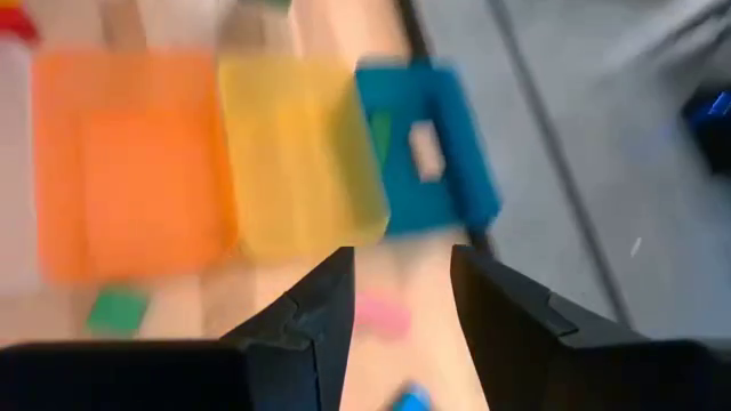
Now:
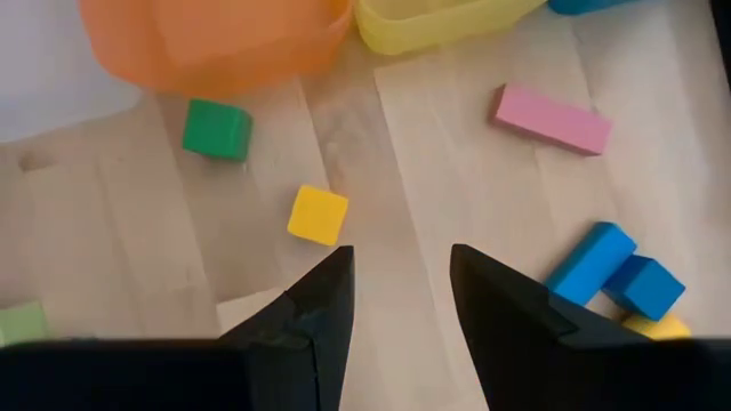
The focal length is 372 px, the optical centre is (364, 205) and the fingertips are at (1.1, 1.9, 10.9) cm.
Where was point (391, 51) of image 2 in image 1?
[267, 252]
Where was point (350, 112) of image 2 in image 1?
[231, 292]
